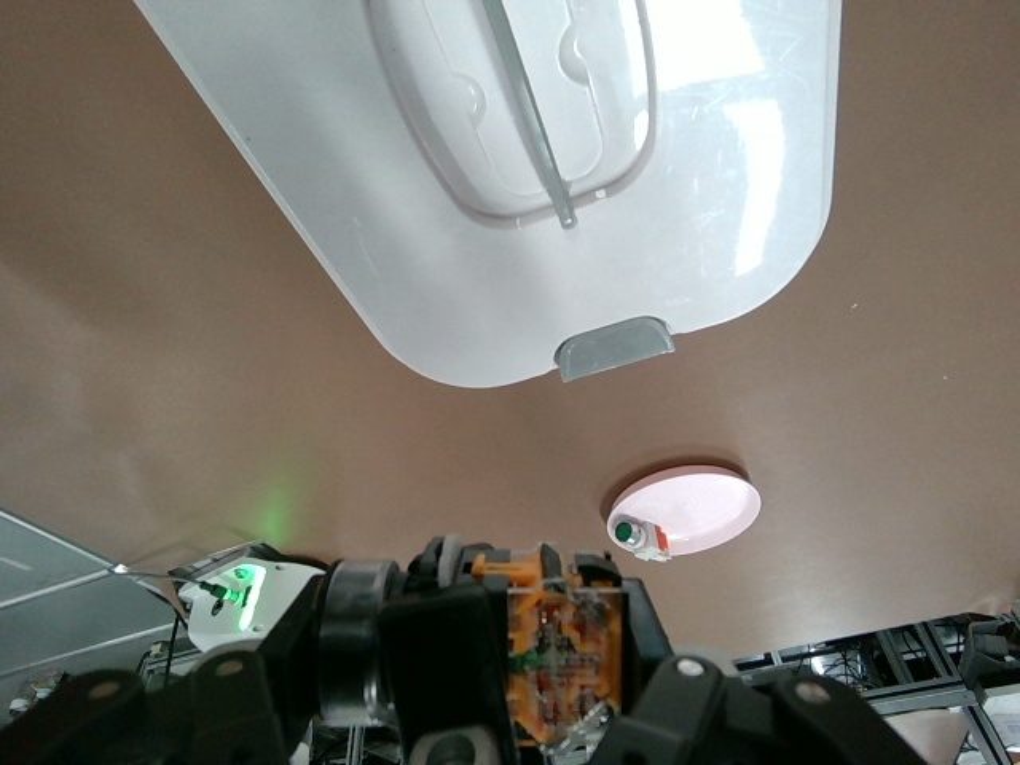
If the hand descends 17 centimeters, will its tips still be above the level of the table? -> Yes.
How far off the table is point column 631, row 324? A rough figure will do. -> Around 15 centimeters.
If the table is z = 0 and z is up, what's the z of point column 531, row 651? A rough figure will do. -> Around 35 centimeters.
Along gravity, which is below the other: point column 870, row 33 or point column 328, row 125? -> Point column 870, row 33.
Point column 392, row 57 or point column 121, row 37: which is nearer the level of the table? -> Point column 121, row 37.
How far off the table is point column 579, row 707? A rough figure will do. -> Around 36 centimeters.
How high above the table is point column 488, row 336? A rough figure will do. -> Around 15 centimeters.
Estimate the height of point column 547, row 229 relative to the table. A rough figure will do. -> Around 15 centimeters.
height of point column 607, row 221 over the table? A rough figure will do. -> Around 15 centimeters.
